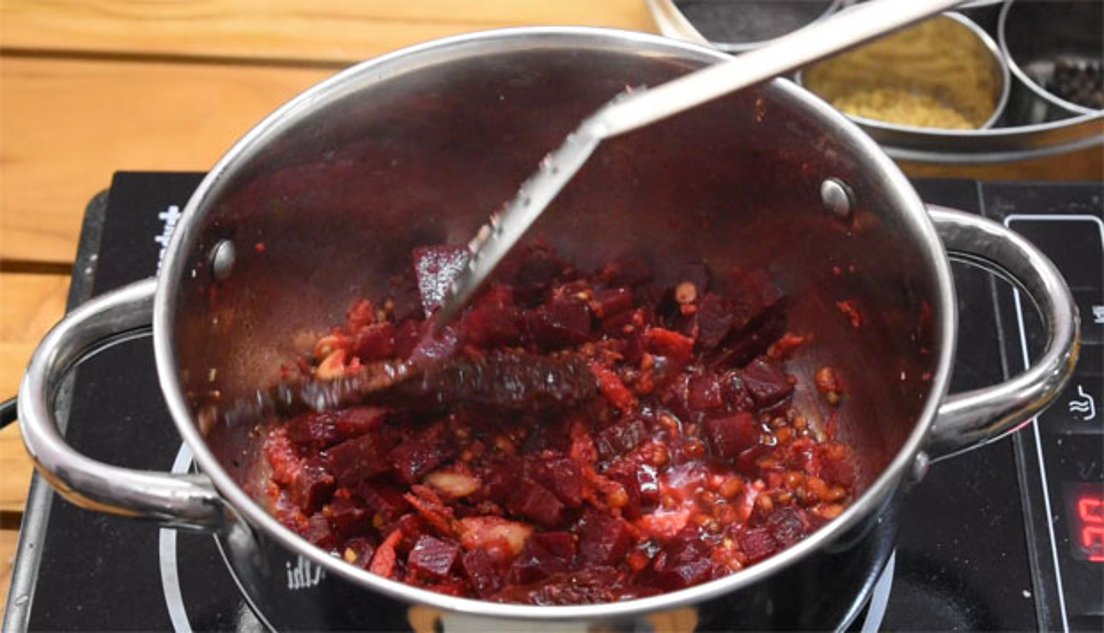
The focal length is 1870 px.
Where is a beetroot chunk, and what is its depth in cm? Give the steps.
Pixel: (436, 272)
Edge pixels: (422, 309), (447, 247)
Size in pixels = √((447 - 422)² + (309 - 247)²) = 67 px
True size ≈ 2.1 cm
Distance = focal length × true size / size in pixels = 1870 × 2.1 / 67 = 58.6 cm
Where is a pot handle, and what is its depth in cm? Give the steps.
Pixel: (87, 470)
Edge pixels: (62, 320), (149, 518)
Size in pixels = √((149 - 62)² + (518 - 320)²) = 216 px
True size ≈ 5.2 cm
Distance = focal length × true size / size in pixels = 1870 × 5.2 / 216 = 45.0 cm
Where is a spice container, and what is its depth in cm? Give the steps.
Pixel: (918, 78)
Edge pixels: (803, 84), (1007, 73)
Size in pixels = √((1007 - 803)² + (84 - 73)²) = 204 px
True size ≈ 7.4 cm
Distance = focal length × true size / size in pixels = 1870 × 7.4 / 204 = 67.8 cm
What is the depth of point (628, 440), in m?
0.568
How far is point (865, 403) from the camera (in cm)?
55.8
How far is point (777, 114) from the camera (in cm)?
52.9
